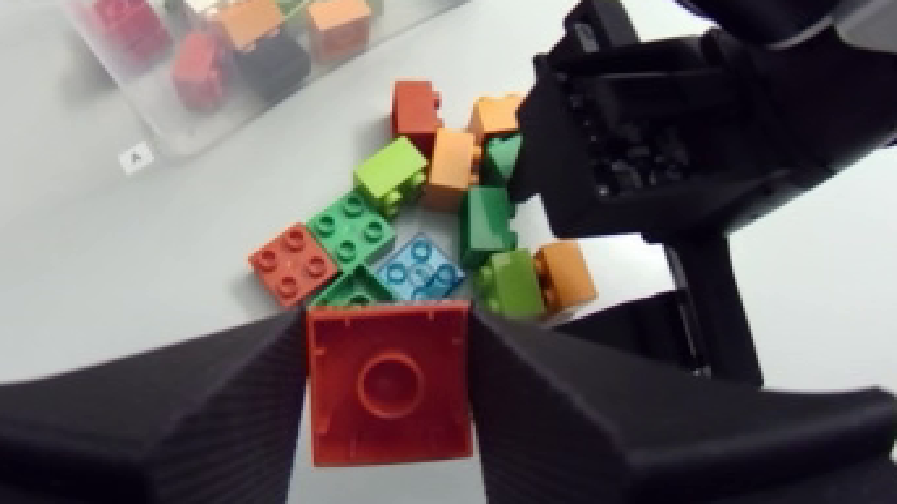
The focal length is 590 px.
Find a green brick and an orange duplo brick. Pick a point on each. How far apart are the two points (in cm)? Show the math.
Green brick: pixel (354, 233), depth ≈ 27.8 cm
Orange duplo brick: pixel (453, 163), depth ≈ 28.3 cm
Difference across the image ≈ 5.8 cm
Depth difference = 28.3 − 27.8 = 0.5 cm
Distance = √(difference across the image² + depth difference²) = √(5.8² + 0.5²) = 5.8 cm
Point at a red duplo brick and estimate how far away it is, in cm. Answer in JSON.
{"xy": [385, 351], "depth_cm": 10.7}
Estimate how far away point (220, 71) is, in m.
0.267
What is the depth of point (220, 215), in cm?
29.9
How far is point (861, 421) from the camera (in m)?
0.035
